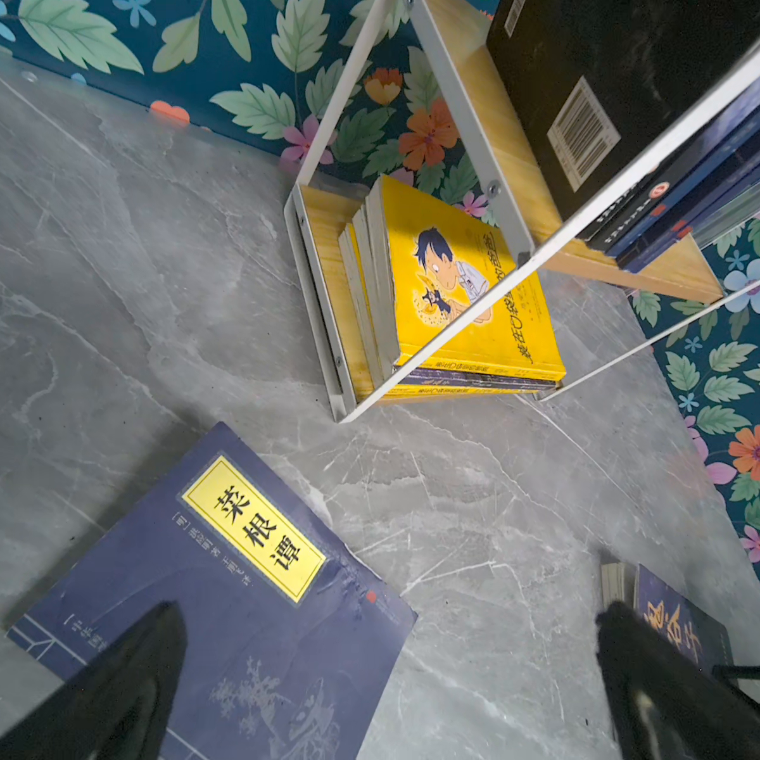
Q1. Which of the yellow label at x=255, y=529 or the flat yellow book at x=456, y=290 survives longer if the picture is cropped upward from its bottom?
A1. The flat yellow book

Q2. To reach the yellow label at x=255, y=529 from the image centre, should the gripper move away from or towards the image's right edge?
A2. Away from

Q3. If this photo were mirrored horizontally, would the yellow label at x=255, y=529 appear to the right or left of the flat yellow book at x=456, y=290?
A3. Right

